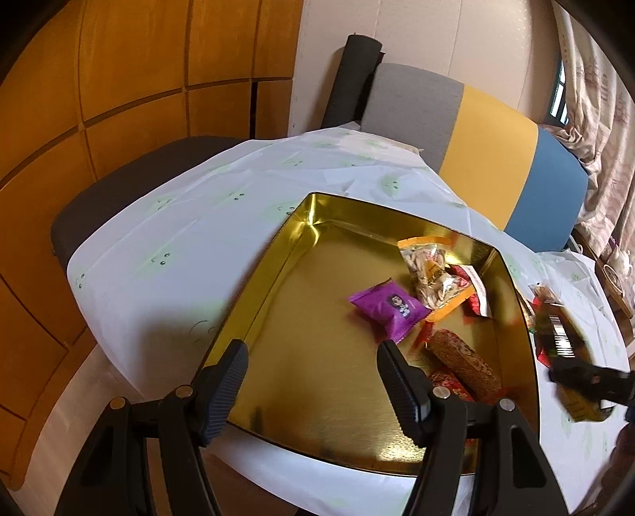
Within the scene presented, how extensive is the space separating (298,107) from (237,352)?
4.999 feet

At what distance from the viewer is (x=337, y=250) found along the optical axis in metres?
0.307

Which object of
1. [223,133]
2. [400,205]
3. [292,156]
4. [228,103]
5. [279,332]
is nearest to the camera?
[279,332]

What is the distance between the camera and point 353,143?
0.655m

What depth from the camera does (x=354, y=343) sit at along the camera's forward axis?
0.222m

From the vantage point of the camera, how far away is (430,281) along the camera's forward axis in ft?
0.812

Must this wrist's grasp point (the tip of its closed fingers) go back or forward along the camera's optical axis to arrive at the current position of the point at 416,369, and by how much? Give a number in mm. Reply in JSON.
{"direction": "back", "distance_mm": 46}

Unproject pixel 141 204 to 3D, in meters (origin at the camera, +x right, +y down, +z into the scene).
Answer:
(-0.305, -0.130, 0.346)

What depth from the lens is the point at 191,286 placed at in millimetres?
246

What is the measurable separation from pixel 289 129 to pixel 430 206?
1.265 meters

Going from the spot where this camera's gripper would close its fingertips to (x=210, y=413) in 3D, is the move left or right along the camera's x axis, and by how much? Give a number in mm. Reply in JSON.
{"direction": "left", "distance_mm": 33}

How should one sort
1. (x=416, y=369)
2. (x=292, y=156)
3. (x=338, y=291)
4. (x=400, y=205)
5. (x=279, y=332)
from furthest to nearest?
(x=292, y=156), (x=400, y=205), (x=338, y=291), (x=279, y=332), (x=416, y=369)

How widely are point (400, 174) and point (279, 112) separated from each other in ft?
3.454

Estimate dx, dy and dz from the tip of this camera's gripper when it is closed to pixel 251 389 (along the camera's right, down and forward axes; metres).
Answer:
(-0.050, 0.058, 0.052)

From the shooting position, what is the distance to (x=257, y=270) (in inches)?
8.04

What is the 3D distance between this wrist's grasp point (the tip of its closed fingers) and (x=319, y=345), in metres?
0.092

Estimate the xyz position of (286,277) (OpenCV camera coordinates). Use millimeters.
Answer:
(-28, 0, 269)

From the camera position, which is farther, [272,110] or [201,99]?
[272,110]

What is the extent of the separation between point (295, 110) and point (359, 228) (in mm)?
1315

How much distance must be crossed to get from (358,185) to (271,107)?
101.6cm

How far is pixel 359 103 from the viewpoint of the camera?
904 mm

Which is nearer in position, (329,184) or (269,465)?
(269,465)

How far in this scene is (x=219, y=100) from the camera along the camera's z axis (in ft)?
2.403

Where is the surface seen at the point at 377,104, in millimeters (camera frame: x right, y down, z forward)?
(278, -728, 819)

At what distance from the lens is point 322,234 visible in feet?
1.069

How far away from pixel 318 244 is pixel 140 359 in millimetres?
247

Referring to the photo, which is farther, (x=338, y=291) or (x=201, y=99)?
(x=201, y=99)
